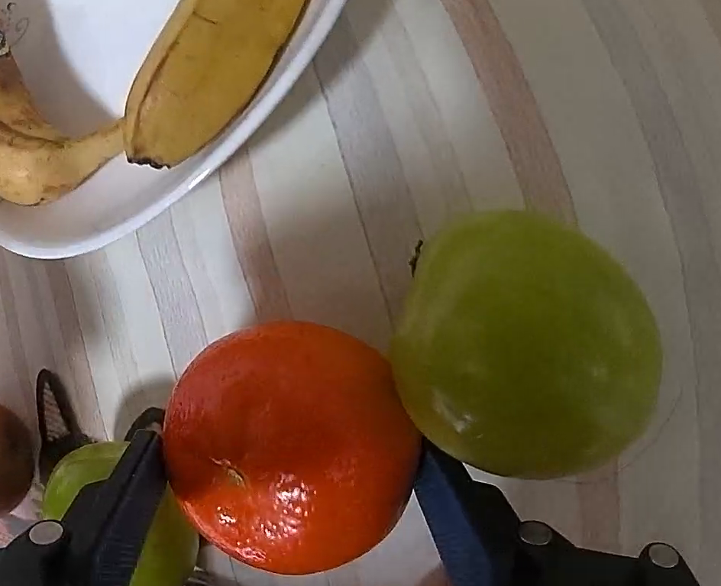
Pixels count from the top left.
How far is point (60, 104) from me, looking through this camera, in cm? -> Approx. 15.5 centimeters.
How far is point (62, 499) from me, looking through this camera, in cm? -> Approx. 12.0 centimeters.
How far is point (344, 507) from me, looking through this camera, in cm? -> Approx. 8.9 centimeters.
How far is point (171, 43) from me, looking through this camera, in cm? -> Approx. 9.8 centimeters.
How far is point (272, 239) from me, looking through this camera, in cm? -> Approx. 14.0 centimeters.
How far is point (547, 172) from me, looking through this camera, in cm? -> Approx. 11.8 centimeters.
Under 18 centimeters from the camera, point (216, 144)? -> Yes.
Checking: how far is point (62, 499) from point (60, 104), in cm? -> Approx. 15.4 centimeters.
